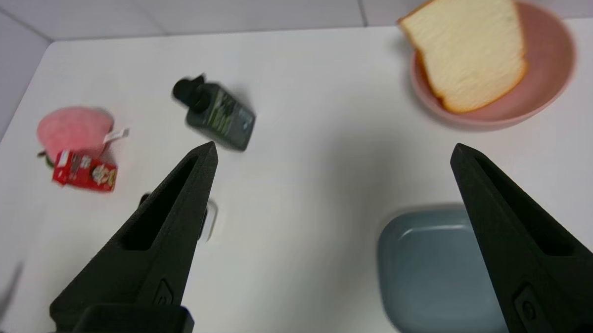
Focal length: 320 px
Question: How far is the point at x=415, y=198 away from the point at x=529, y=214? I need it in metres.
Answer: 0.309 metres

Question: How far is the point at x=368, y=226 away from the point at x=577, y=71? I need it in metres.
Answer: 0.302 metres

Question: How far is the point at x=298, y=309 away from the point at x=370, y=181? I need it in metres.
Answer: 0.181 metres

